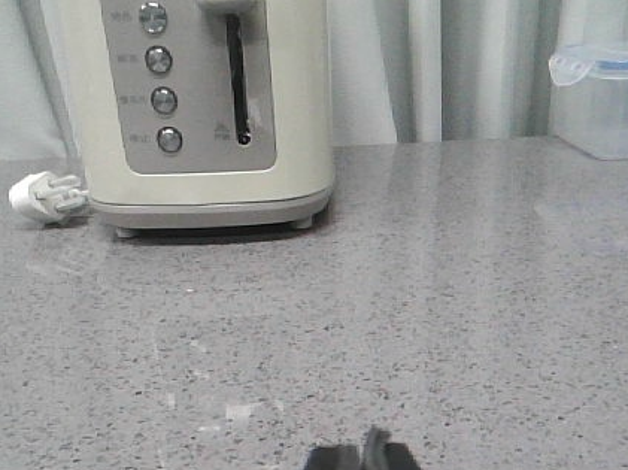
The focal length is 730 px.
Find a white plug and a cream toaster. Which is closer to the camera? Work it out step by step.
White plug: at (45, 197), depth ≈ 45.9 cm
Cream toaster: at (209, 111), depth ≈ 39.8 cm
Depths: 39.8 < 45.9
Answer: cream toaster
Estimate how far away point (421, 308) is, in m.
0.35
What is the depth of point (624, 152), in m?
0.59
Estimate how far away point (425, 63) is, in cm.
65.5
